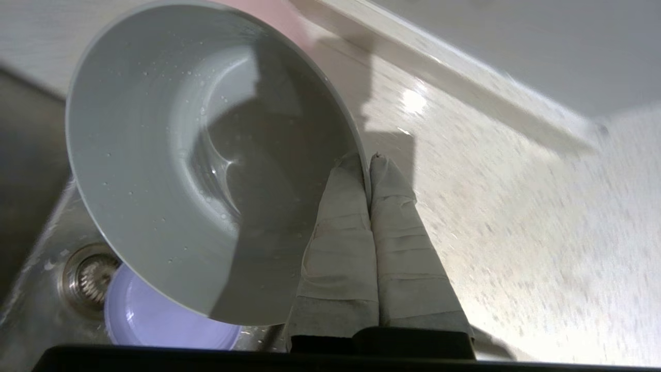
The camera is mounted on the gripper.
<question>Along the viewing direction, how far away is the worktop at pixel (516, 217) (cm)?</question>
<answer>27.2 centimeters</answer>
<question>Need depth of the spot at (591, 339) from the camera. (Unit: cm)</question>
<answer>26.6 centimeters</answer>
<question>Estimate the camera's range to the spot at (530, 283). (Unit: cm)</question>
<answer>27.0 centimeters</answer>
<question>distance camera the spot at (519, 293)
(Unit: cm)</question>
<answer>27.0 centimeters</answer>
